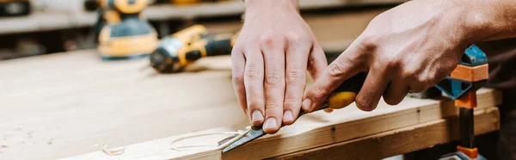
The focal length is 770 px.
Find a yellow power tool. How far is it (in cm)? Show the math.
Pixel: (189, 48)
Edge pixels: (150, 59), (236, 35)
Size in pixels = sqrt((236 - 150)**2 + (59 - 35)**2) = 89 px
Actual size ~ 17.7 cm
Distance = focal length * actual size / size in pixels = 770 * 17.7 / 89 = 153.1 cm
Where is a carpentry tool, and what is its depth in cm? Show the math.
Pixel: (332, 102)
Edge pixels: (222, 150), (363, 83)
Size in pixels = sqrt((363 - 222)**2 + (150 - 83)**2) = 156 px
Actual size ~ 19.1 cm
Distance = focal length * actual size / size in pixels = 770 * 19.1 / 156 = 94.3 cm
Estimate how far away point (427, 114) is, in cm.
108.4
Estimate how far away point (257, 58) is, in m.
0.999
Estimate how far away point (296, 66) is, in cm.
100.4
